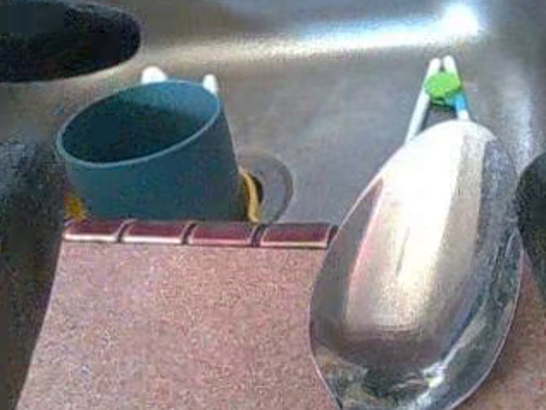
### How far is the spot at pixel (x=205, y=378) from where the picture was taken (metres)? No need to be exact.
0.16m or so.

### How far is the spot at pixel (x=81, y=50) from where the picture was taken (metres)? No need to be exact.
Roughly 0.20m.

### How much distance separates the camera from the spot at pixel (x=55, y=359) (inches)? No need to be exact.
7in.

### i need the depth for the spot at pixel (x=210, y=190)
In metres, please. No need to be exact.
It's 0.32m away.

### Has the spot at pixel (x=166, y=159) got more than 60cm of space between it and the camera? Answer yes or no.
no

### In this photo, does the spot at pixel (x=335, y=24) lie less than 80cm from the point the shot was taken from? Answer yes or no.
yes

